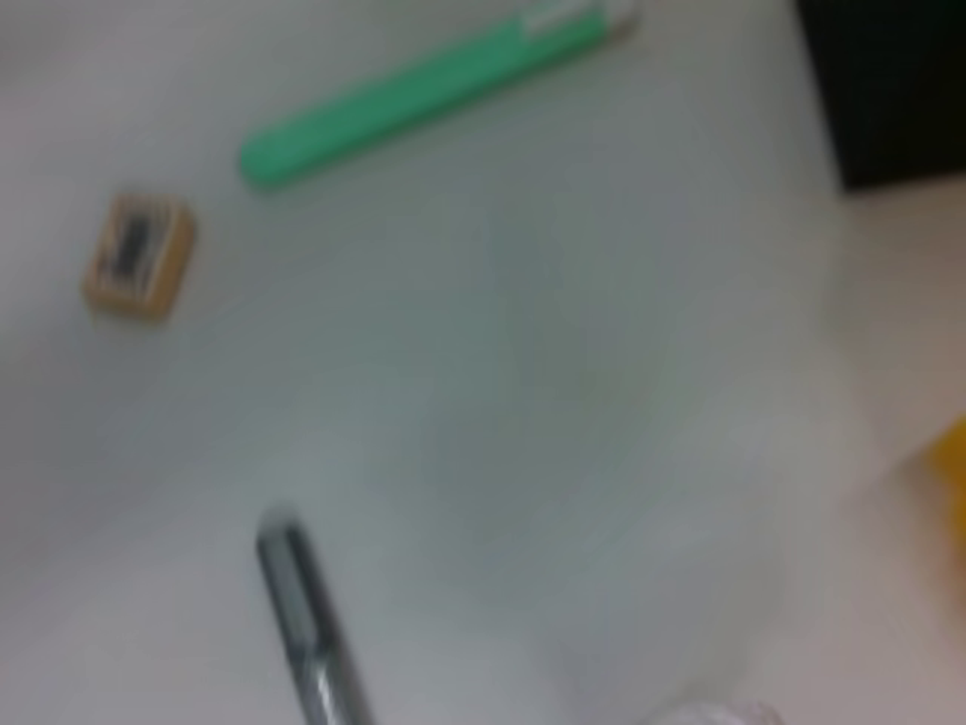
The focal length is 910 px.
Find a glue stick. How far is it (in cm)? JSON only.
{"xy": [311, 618], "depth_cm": 23.7}
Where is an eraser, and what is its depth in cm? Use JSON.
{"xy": [139, 256], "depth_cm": 26.4}
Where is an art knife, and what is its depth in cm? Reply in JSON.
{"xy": [432, 91], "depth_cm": 27.5}
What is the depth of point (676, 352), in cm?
25.9
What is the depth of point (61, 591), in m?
0.250
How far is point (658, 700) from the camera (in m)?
0.235
